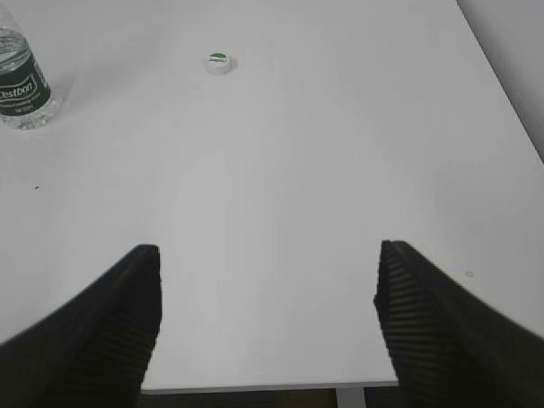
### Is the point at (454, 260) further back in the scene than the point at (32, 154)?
No

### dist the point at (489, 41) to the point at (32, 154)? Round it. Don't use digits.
Fifty-six centimetres

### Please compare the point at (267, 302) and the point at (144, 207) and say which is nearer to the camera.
The point at (267, 302)

